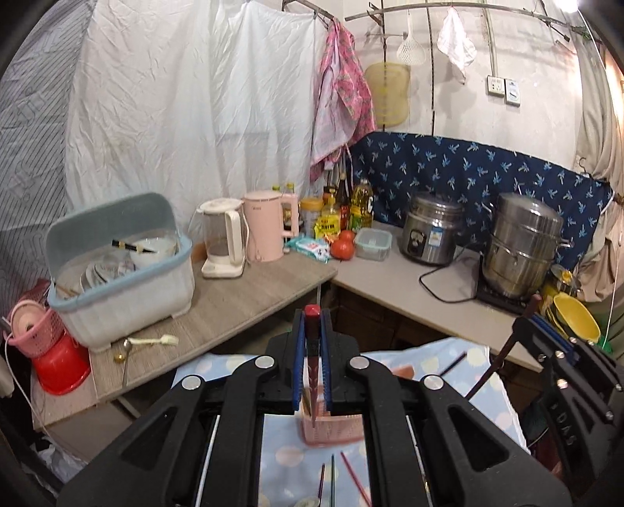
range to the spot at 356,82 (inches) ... 39.3
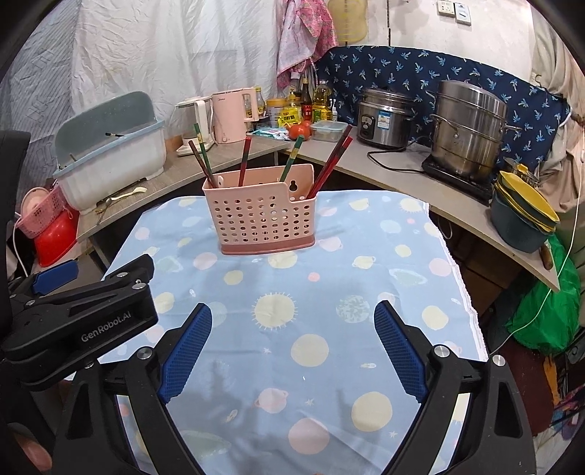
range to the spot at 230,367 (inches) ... 10.6
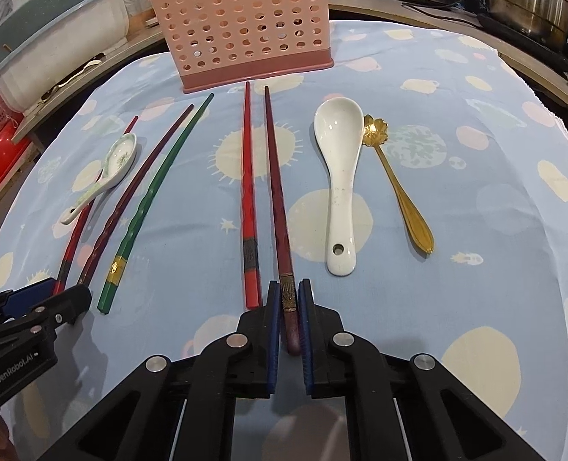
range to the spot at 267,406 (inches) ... 3.9
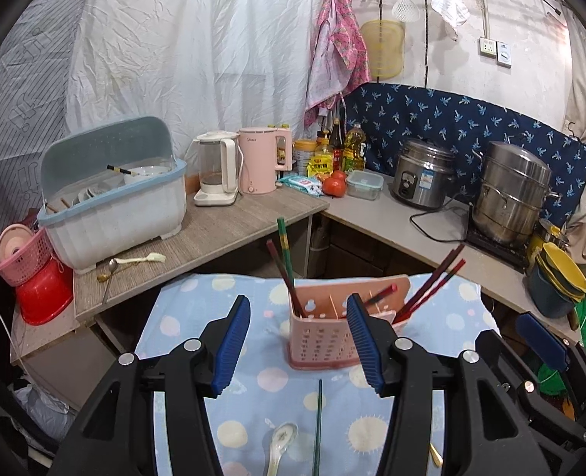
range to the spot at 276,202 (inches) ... 31.1
